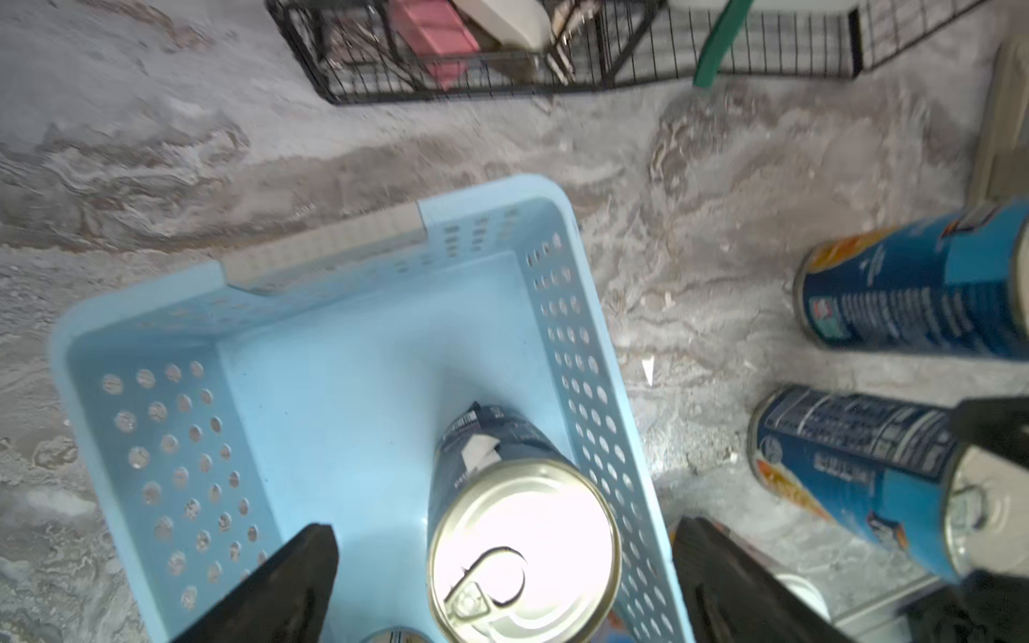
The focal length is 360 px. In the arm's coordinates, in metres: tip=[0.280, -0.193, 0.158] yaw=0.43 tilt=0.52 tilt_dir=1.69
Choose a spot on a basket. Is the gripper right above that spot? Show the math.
Basket: pixel (266, 382)
Going straight down, the gripper lands at: (487, 478)
Offset right in the image ~ -0.121 m
Offset up in the image ~ 0.024 m
Image right, in the arm's axes = (cos(yaw), sin(yaw)) = (cos(0.43), sin(0.43)) = (0.909, 0.417)
Image up, in the arm's axes = (-sin(yaw), cos(yaw)) = (-0.417, 0.909)
Move = offset right * image right + offset up * image up = -0.121 * (0.909, 0.417) + 0.024 * (-0.417, 0.909) = (-0.120, -0.029) m
Goal = tip + move = (0.280, -0.193) + (-0.120, -0.029) = (0.160, -0.222) m
Distance to move = sqrt((-0.120)**2 + (-0.029)**2) = 0.123 m
Lined up (within 0.02 m)? 0.123 >= 0.02, so no
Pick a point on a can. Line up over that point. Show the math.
Can: pixel (923, 286)
Going straight down, the gripper lands at: (487, 478)
Offset right in the image ~ 0.250 m
Offset up in the image ~ 0.075 m
Image right, in the arm's axes = (cos(yaw), sin(yaw)) = (cos(0.43), sin(0.43)) = (0.909, 0.417)
Image up, in the arm's axes = (-sin(yaw), cos(yaw)) = (-0.417, 0.909)
Move = offset right * image right + offset up * image up = 0.250 * (0.909, 0.417) + 0.075 * (-0.417, 0.909) = (0.196, 0.172) m
Goal = tip + move = (0.280, -0.193) + (0.196, 0.172) = (0.476, -0.021) m
Distance to move = sqrt(0.196**2 + 0.172**2) = 0.261 m
Already lined up (within 0.02 m)? 0.261 >= 0.02, so no
